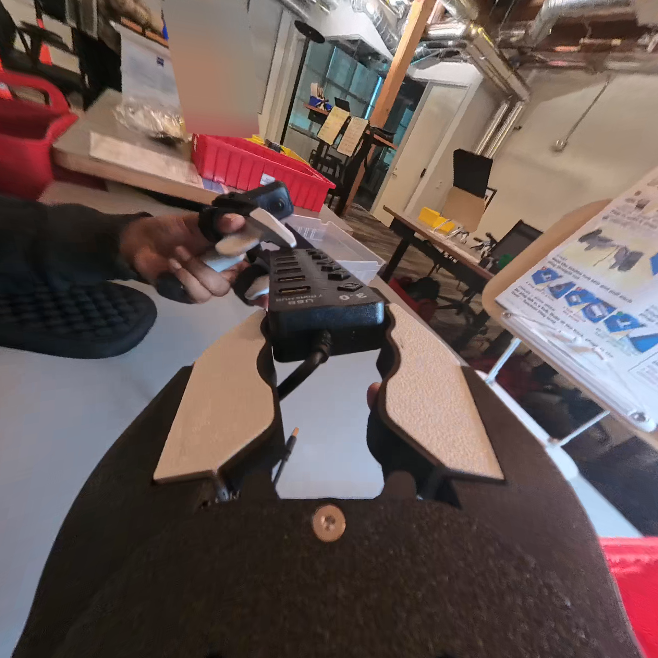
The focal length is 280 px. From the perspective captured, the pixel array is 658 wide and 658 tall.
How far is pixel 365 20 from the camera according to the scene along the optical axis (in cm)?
426.5

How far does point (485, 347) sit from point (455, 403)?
2931 millimetres

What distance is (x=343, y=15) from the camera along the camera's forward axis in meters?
4.586

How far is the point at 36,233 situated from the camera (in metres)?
0.268

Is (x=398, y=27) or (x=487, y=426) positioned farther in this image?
(x=398, y=27)

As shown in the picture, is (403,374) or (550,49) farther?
(550,49)

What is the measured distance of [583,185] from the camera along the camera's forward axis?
11.761 feet

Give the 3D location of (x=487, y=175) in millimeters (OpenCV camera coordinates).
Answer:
(987, -955, 1719)

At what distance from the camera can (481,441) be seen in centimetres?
6.8

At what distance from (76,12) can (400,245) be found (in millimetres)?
2780

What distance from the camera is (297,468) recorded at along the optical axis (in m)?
0.285

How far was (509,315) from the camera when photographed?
1.444 feet

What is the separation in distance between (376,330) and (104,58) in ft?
10.430

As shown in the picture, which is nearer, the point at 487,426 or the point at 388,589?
the point at 388,589

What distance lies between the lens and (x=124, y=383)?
28.6 cm

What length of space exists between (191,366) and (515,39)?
5.223 meters

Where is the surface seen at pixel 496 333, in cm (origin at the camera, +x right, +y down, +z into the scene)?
(186.2, 5.5, 306.4)

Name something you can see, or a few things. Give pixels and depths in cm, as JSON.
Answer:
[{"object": "big sheet", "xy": [598, 306], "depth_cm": 38.3}, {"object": "black hub", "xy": [322, 299], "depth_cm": 11.3}]
